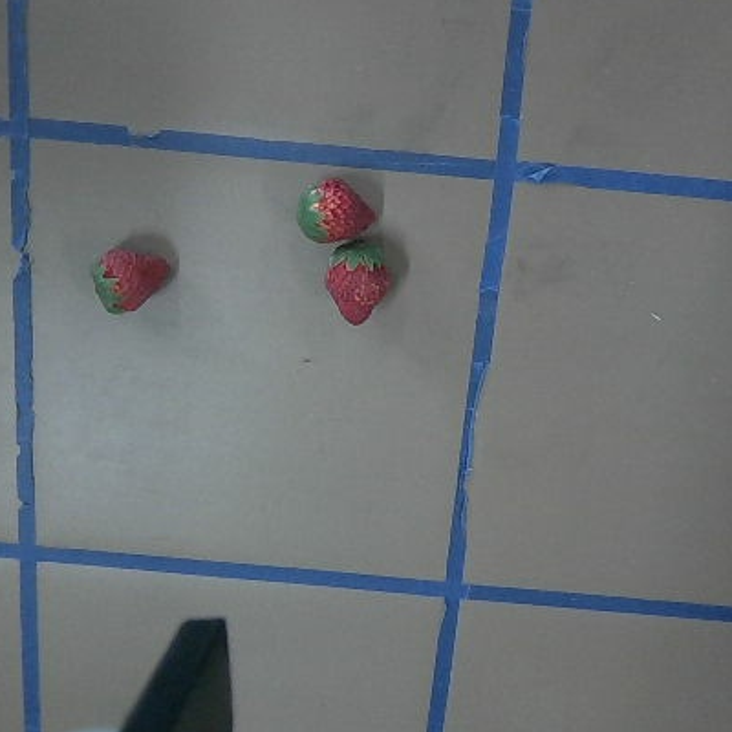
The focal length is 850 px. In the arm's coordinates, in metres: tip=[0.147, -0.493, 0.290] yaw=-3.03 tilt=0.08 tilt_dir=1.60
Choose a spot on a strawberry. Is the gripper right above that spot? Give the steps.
Strawberry: at (332, 211)
Where the gripper would land: (450, 334)
Error right in the picture ≈ -0.056 m
Error up in the picture ≈ 0.067 m
Picture right, in the arm's axes = (cos(yaw), sin(yaw)) = (cos(-3.03), sin(-3.03)) = (-0.994, -0.111)
Picture up, in the arm's axes = (-sin(yaw), cos(yaw)) = (0.111, -0.994)
Move = error right * picture right + error up * picture up = -0.056 * (-0.994, -0.111) + 0.067 * (0.111, -0.994) = (0.063, -0.060) m
Target = tip + move = (0.147, -0.493) + (0.063, -0.060) = (0.210, -0.553) m
Length of the move = sqrt(0.063^2 + (-0.060)^2) = 0.087 m
Lined up (within 0.02 m)? 0.087 >= 0.02, so no
